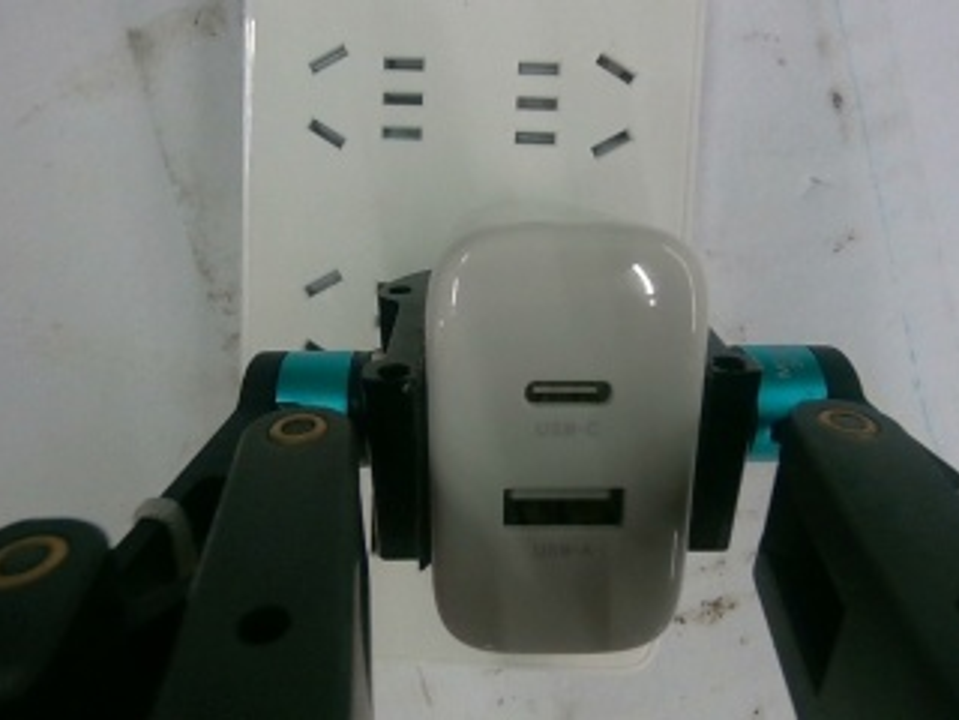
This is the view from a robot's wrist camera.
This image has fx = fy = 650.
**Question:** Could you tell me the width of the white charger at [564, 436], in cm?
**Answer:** roughly 3.3 cm

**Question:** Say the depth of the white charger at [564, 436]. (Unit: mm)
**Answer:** roughly 79 mm

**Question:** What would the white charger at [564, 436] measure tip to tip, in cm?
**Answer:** roughly 5.6 cm

